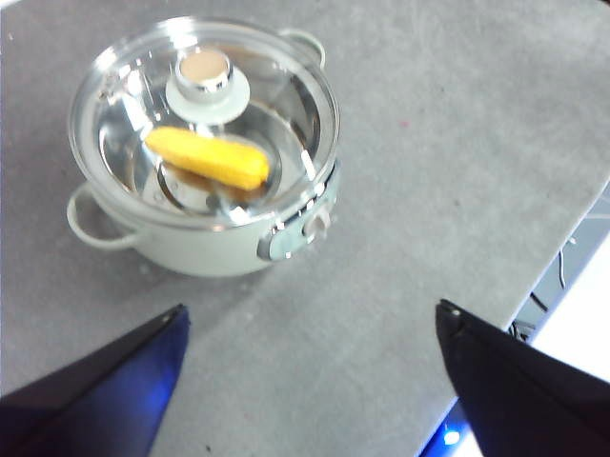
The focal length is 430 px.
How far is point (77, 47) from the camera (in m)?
0.599
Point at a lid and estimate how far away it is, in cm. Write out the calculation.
Position in the image: (233, 81)
Endpoints: (72, 110), (335, 138)
Size in the image = √((335 - 72)² + (138 - 110)²) = 264 px
Actual size ≈ 24.0 cm
Distance = focal length · actual size / size in the image = 430 · 24.0 / 264 = 39.1 cm
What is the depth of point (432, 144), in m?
0.579
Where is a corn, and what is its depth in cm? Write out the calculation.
Position in the image: (235, 164)
Endpoints: (144, 140), (267, 173)
Size in the image = √((267 - 144)² + (173 - 140)²) = 127 px
Actual size ≈ 12.9 cm
Distance = focal length · actual size / size in the image = 430 · 12.9 / 127 = 43.7 cm
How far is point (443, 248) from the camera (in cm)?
51.6
